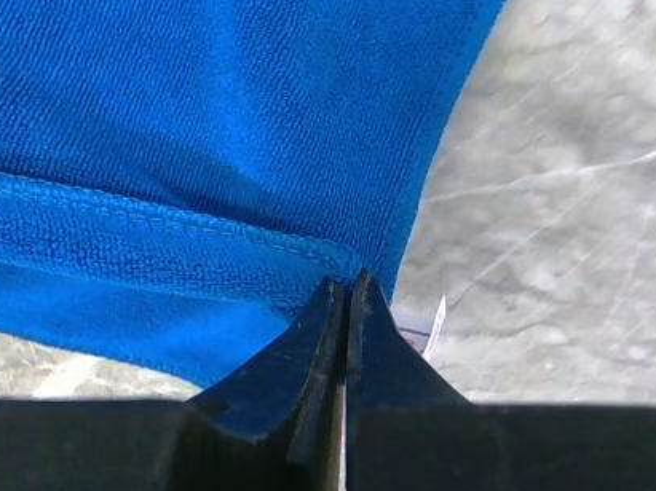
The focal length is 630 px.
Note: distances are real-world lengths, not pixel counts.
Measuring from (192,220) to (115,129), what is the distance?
0.101 feet

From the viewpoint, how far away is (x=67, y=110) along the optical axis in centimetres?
16.4

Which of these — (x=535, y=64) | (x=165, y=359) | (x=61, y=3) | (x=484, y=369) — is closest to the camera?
(x=61, y=3)

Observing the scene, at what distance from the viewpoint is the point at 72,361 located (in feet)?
0.669

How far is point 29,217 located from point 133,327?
47mm

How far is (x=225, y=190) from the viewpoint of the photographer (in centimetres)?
17.4

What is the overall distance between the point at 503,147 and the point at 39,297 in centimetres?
14.4

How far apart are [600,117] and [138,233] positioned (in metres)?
0.141

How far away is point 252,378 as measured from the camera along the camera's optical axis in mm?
88

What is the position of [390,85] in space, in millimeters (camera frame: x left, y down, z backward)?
(-17, -45, -174)

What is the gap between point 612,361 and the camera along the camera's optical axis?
234 millimetres

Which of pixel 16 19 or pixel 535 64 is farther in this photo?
pixel 535 64

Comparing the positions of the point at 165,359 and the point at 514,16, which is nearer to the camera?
the point at 514,16

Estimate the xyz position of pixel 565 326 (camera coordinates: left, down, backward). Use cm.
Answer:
(-8.6, 2.9, -22.3)

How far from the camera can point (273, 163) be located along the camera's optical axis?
174mm

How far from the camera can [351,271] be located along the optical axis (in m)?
0.175

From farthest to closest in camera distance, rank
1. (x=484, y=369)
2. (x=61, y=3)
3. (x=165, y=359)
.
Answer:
(x=484, y=369) → (x=165, y=359) → (x=61, y=3)

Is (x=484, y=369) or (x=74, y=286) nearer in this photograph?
(x=74, y=286)

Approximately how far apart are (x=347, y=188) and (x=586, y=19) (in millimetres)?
85

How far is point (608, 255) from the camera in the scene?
0.212m

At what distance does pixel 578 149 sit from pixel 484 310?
6.3 cm

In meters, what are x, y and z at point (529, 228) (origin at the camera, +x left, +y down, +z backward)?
(-0.066, -0.006, -0.203)

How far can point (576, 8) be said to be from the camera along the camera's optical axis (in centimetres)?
17.2
